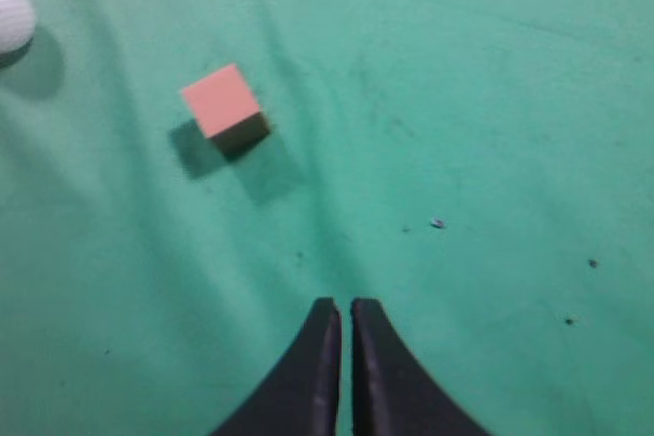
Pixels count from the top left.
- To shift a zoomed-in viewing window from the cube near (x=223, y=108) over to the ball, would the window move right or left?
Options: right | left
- left
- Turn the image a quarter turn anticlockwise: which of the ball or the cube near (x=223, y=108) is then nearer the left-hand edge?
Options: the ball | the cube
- the ball
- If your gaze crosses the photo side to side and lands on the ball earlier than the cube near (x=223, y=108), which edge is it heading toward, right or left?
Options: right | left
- right
